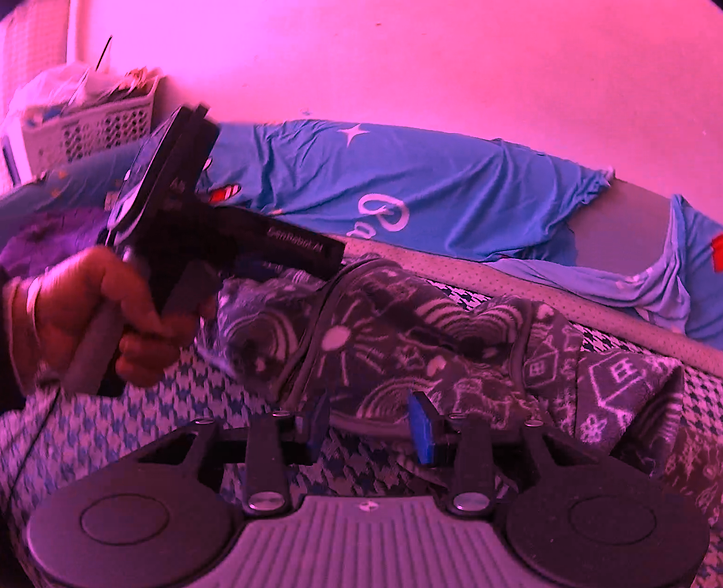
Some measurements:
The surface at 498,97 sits 41.4cm from the camera.
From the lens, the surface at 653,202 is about 30.9cm away.
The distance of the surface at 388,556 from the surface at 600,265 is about 42.7cm.
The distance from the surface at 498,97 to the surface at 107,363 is 53.2cm.
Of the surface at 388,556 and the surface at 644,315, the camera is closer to the surface at 388,556.
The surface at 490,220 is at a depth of 40.2cm.
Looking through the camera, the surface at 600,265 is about 35.0cm away.
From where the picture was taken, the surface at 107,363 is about 16.2cm away.
